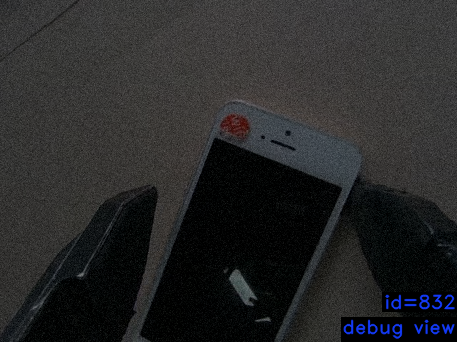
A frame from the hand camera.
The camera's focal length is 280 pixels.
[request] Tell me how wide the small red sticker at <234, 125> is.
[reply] It measures about 0.012 m.
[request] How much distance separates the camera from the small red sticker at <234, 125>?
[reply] Depth: 0.110 m.
